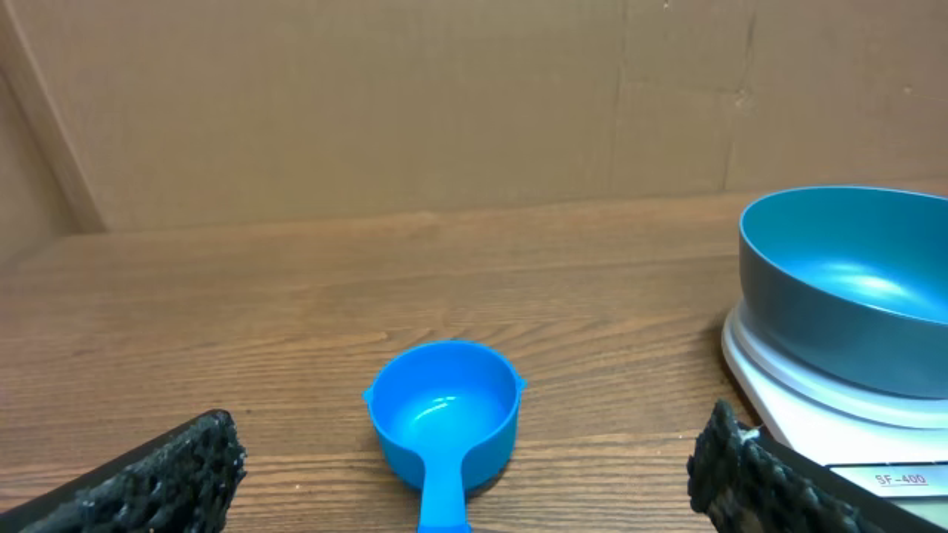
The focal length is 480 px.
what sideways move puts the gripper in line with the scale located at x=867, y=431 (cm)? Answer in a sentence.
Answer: Laterally, the scale located at x=867, y=431 lies away from the gripper tips by 21.4 cm right.
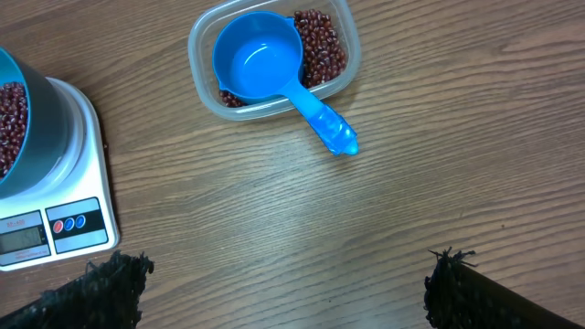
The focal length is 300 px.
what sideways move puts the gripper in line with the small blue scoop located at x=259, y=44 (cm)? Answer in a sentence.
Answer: Laterally, the small blue scoop located at x=259, y=44 lies away from the gripper tips by 3.5 cm left.
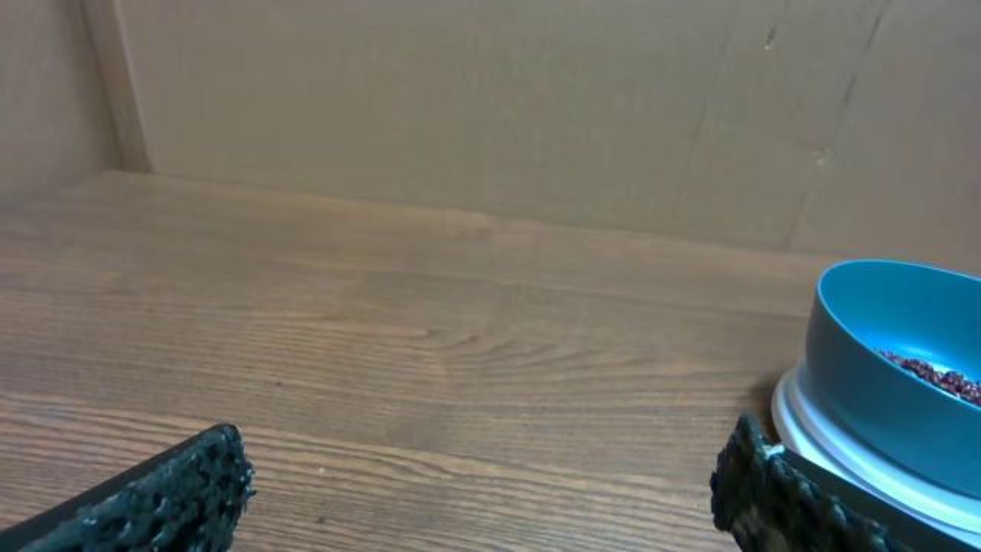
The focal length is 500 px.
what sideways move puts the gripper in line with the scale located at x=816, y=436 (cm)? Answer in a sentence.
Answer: Laterally, the scale located at x=816, y=436 lies away from the gripper tips by 19.5 cm right.
